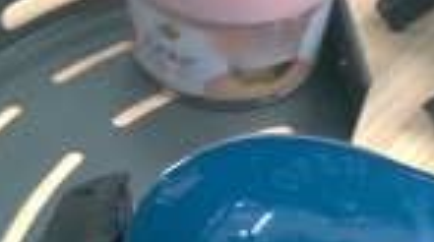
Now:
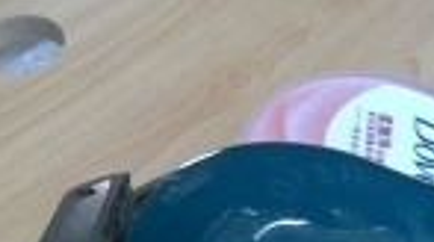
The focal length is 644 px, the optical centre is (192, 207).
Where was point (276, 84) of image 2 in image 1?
out of view
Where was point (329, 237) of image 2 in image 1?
moved
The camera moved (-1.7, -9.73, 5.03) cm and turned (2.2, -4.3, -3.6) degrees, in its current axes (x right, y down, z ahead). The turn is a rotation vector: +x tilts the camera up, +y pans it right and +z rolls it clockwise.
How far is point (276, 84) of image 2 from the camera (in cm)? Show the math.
Match in image 1: out of view, so can't triangulate
Depth by eye ≈ 34.0 cm
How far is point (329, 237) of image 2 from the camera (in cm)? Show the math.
Match in image 1: it moved, so can't triangulate
Depth by eye ≈ 7.6 cm
